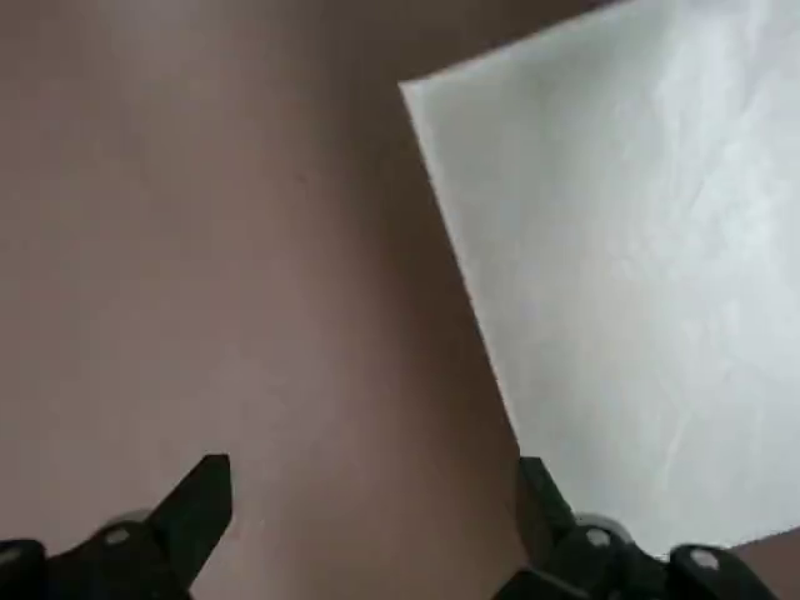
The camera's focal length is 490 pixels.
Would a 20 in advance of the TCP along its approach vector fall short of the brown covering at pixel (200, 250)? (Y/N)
N
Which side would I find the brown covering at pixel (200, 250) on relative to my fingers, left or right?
left
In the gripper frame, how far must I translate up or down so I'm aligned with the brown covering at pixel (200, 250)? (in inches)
up by 2.6
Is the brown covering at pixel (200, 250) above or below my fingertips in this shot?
above
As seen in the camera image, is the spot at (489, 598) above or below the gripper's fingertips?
below
